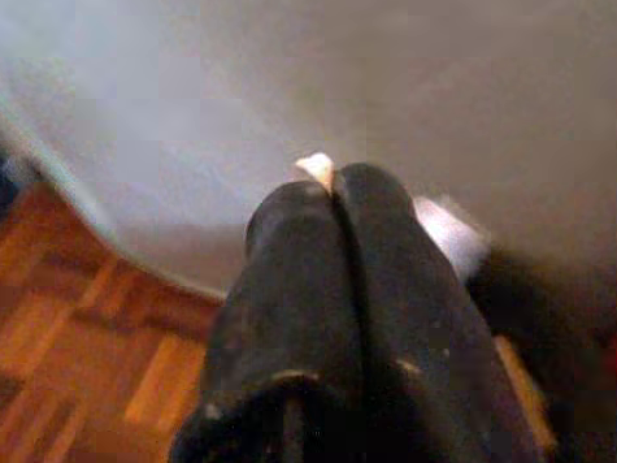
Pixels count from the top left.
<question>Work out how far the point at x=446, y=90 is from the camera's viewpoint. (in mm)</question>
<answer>About 284 mm from the camera.</answer>
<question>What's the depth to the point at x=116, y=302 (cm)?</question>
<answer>It's 85.0 cm away.</answer>
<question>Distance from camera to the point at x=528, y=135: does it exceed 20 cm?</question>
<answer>yes</answer>
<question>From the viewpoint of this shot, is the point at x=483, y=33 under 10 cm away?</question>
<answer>no</answer>
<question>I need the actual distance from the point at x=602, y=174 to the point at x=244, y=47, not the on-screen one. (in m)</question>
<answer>I'd say 0.224 m.</answer>
